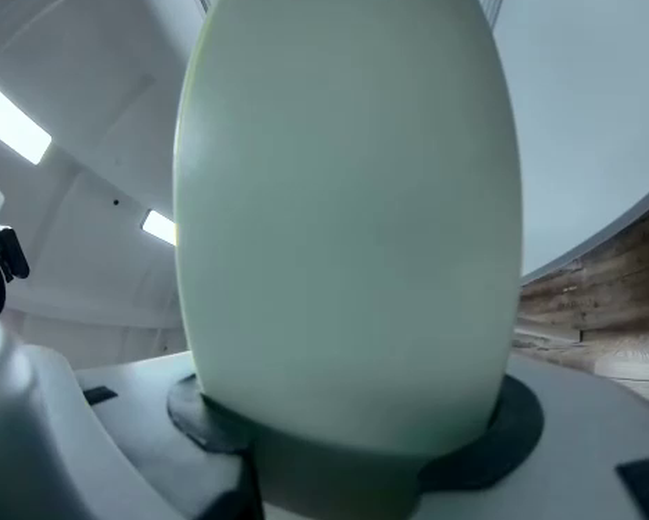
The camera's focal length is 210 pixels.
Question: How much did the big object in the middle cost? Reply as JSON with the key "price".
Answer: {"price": "can't tell from the photo"}

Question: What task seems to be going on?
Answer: Possibly handling a smooth, pale object

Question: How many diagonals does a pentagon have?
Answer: A pentagon has five diagonals.

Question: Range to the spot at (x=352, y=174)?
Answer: 4.5 centimetres

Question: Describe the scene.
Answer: A smooth, pale green object with rounded sides fills the middle of the view, with dark curved pieces around its lower end. Pale surfaces surround it, with bright light panels at the upper left and a brown wood-grain surface at the right. The wide-angle lens makes everything look curved.

